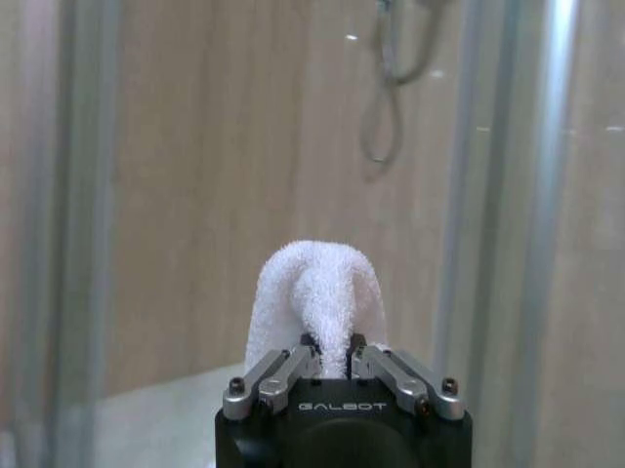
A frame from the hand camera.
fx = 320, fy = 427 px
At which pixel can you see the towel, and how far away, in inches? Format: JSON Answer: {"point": [317, 292], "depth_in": 8.1}
